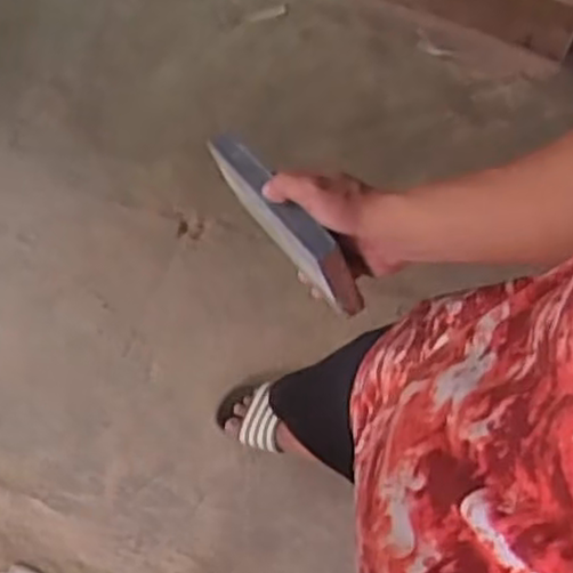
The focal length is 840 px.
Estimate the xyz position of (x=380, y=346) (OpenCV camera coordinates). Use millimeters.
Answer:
(80, 51, 711)

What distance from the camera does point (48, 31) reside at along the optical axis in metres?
1.72

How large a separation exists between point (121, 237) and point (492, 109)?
28.51 inches

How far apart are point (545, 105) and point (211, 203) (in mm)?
639

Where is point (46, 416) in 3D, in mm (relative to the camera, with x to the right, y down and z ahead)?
(-425, 230, 1486)

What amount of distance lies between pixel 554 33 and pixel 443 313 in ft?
3.34

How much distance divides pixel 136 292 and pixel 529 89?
81.2 cm

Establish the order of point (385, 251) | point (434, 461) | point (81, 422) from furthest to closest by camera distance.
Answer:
1. point (81, 422)
2. point (385, 251)
3. point (434, 461)

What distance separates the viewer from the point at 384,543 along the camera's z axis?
0.38 meters

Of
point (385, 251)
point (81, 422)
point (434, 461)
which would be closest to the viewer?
point (434, 461)

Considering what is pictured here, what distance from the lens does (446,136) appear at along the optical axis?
1.54m

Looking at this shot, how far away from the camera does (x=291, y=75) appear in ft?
5.46

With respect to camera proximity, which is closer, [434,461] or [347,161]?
[434,461]

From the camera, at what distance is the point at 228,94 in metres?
1.66

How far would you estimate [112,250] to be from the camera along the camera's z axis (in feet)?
5.04

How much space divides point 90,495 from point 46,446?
11.9 cm

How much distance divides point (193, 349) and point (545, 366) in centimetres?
117.0

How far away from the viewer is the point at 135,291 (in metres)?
1.51

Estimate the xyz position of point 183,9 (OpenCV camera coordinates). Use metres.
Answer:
(-0.214, -0.571, 1.742)

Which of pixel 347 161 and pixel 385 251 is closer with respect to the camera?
pixel 385 251

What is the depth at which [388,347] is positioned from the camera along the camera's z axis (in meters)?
0.69

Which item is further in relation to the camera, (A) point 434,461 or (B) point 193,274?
(B) point 193,274

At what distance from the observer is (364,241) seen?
655mm
